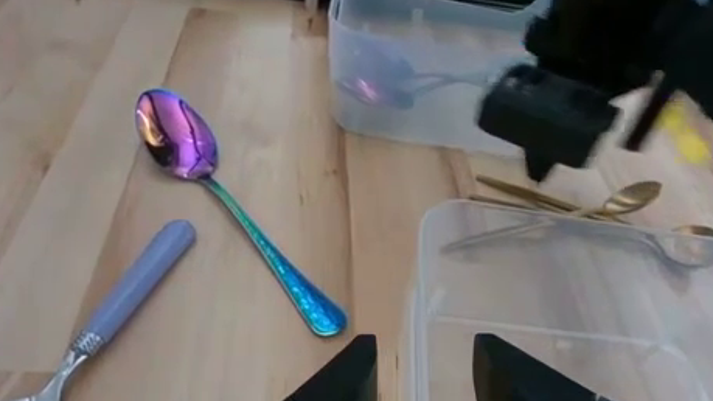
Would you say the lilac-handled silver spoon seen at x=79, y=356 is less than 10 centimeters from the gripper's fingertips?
no
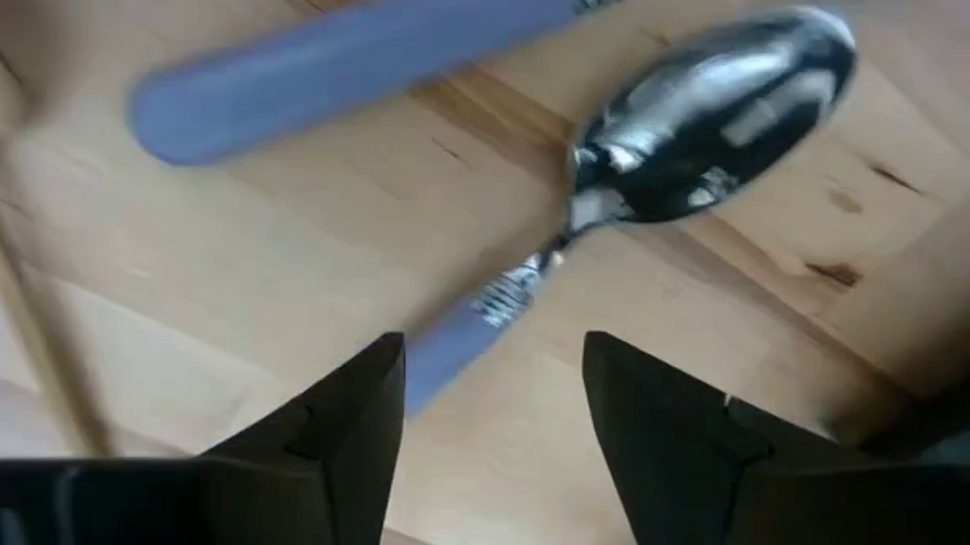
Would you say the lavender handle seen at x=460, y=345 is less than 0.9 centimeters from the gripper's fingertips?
no
